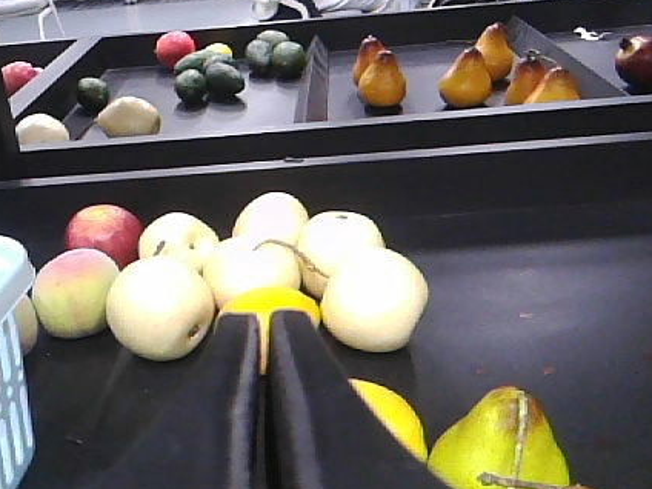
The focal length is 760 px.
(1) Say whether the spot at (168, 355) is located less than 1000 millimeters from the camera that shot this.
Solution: Yes
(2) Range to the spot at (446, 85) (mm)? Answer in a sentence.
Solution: By my estimate, the spot at (446, 85) is 1144 millimeters from the camera.
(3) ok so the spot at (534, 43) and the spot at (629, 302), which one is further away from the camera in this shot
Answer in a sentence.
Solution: Depth comparison of the spot at (534, 43) and the spot at (629, 302): the farther is the spot at (534, 43).
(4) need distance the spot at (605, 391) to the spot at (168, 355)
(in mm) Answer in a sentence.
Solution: The direct distance between the spot at (605, 391) and the spot at (168, 355) works out to 319 millimeters.
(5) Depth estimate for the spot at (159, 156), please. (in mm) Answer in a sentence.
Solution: In camera coordinates, the spot at (159, 156) has a depth of 900 millimeters.
